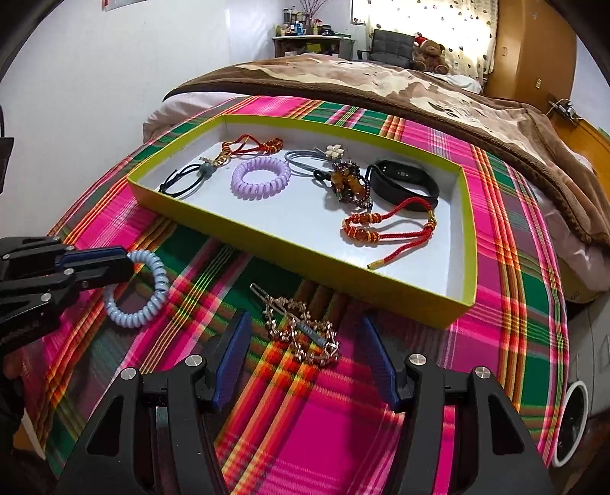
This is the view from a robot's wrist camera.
distance camera the surface at (402, 272)
In metres, please. Return JSON.
Answer:
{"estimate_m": 0.139}
Say whether the surface at (117, 214) sits closer to the lens than the gold openwork hair clip at (301, 328) does. Return JSON.
Answer:
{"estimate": false}
How far off is the surface at (483, 267) from the gold openwork hair clip at (301, 328), in metres? Return JSON.
Answer:
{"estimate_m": 0.143}
What's the depth of the surface at (301, 170) in this frame, in metres? Return JSON.
Answer:
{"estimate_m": 0.204}
Distance between the surface at (402, 272) and the surface at (301, 170) please
In metres, please. Return JSON.
Answer:
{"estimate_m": 0.126}
The surface at (245, 432) vs the surface at (483, 267): is the first one nearer the camera? Return JSON.
Answer:
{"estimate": true}
Which is the closer of the two, the surface at (371, 206) or the surface at (413, 289)? Return JSON.
Answer:
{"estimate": "surface at (413, 289)"}
